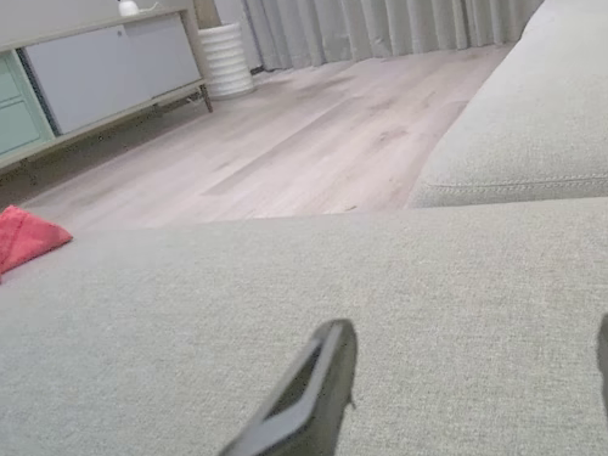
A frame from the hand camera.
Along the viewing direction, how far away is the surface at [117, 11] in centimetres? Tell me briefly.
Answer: The range from the camera to the surface at [117, 11] is 325 cm.
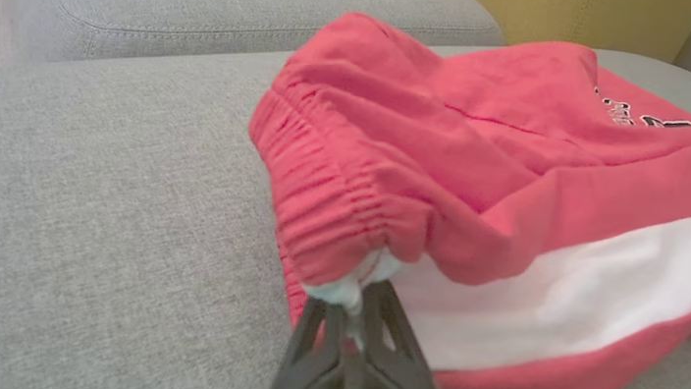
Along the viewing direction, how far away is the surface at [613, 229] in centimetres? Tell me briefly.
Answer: The range from the camera to the surface at [613, 229] is 15 cm.
